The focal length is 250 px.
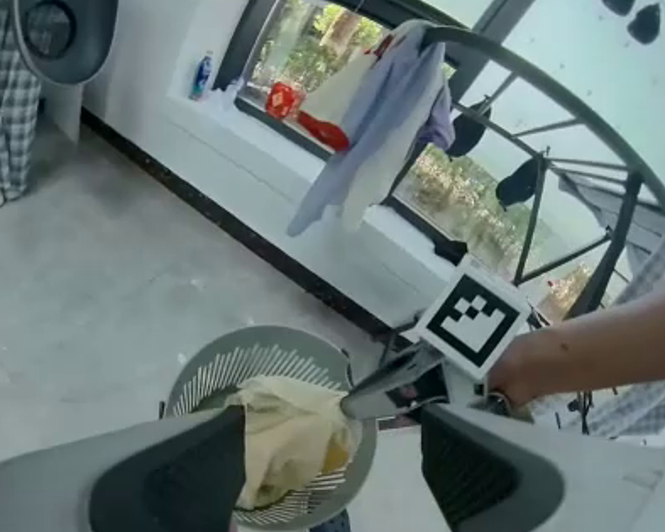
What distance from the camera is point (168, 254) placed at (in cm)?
82.3

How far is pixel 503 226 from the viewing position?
100.8cm

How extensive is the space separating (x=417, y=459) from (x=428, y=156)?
1.16 m

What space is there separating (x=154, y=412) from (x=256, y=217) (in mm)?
729

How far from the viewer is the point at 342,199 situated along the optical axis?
0.44 meters

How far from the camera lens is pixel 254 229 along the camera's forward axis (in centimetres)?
99.3

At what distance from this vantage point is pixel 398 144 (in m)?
0.40

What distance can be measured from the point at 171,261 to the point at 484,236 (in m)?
1.27

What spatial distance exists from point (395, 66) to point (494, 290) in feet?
1.09

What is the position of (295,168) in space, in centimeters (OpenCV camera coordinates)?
(-12.9, -33.8, 86.1)

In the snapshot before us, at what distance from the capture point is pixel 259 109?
107.0 centimetres

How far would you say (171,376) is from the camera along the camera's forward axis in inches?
21.83

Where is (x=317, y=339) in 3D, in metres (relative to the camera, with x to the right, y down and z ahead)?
(-0.031, 0.144, 0.488)

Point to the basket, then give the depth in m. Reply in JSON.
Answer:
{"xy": [230, 358], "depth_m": 0.463}

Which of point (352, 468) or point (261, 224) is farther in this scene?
point (261, 224)

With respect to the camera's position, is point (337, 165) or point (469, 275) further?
point (337, 165)

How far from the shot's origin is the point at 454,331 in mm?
162

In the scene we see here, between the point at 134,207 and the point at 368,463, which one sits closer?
the point at 368,463
